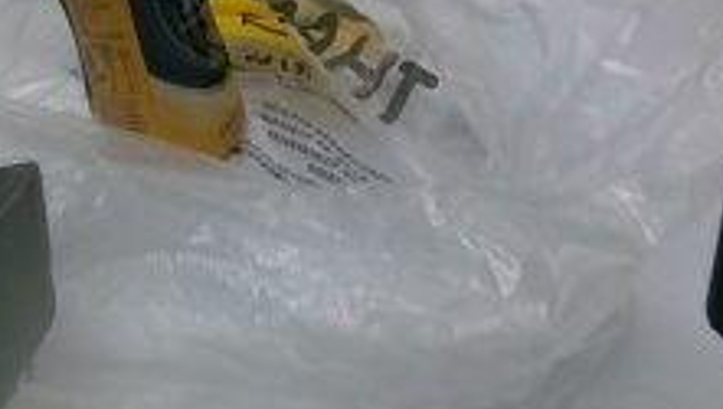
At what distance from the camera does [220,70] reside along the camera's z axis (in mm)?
261

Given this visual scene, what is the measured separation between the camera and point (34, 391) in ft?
0.685

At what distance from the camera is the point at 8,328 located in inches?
3.09

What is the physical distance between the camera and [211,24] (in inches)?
10.03

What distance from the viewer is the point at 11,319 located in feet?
0.259
